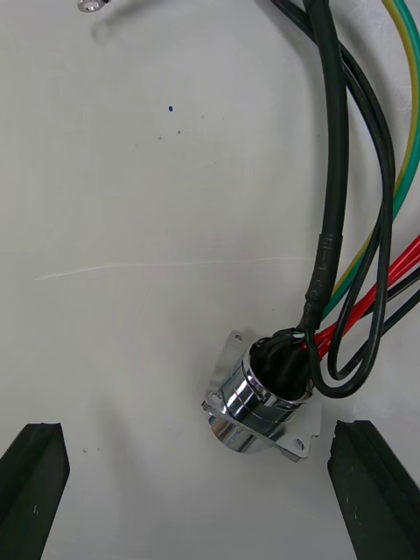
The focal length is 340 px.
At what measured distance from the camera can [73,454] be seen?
163 mm

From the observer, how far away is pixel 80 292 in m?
0.148

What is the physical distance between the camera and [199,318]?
0.131 metres

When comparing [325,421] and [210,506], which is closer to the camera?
[325,421]

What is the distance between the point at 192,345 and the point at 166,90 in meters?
0.095

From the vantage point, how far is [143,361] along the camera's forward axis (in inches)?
5.61

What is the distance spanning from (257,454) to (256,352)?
2.25 inches

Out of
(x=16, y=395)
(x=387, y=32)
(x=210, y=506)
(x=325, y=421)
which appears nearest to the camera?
(x=387, y=32)

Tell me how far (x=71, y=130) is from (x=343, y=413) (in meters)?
0.149

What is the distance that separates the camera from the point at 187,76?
4.70 inches

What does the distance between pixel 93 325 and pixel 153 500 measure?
8.3 cm

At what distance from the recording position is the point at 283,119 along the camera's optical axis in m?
0.112

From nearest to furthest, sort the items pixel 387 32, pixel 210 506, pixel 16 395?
pixel 387 32 < pixel 210 506 < pixel 16 395

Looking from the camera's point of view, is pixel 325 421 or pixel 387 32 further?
pixel 325 421

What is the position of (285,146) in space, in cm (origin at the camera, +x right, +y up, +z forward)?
(2.6, 4.4, 11.2)

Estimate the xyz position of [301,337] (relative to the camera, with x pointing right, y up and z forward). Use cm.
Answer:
(2.6, -1.6, 9.4)

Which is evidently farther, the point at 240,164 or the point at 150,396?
the point at 150,396

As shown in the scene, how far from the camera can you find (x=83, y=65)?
0.432ft

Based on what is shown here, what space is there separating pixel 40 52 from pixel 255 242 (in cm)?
11.6

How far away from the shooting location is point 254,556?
139 mm

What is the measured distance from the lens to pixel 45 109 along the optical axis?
0.140m

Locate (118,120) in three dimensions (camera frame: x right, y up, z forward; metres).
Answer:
(-0.034, 0.061, 0.130)

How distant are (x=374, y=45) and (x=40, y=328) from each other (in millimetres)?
167
